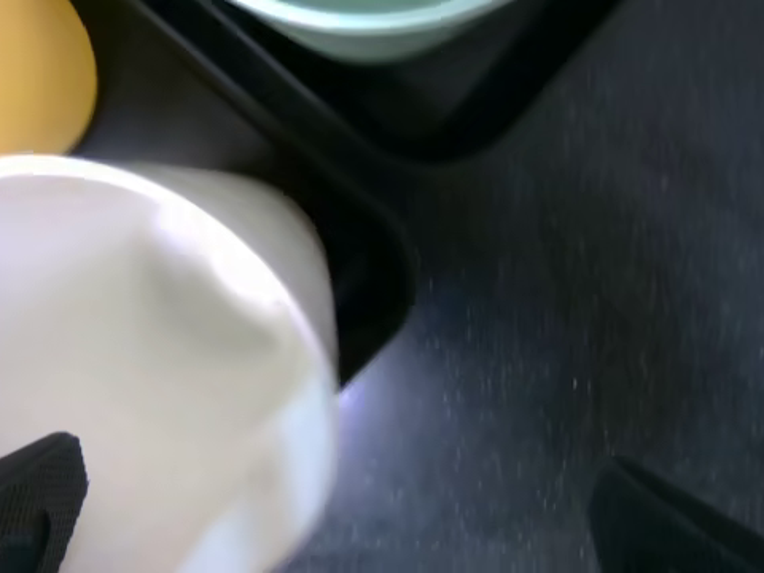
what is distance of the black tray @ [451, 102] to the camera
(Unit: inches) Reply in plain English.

It's 5.8 in away.

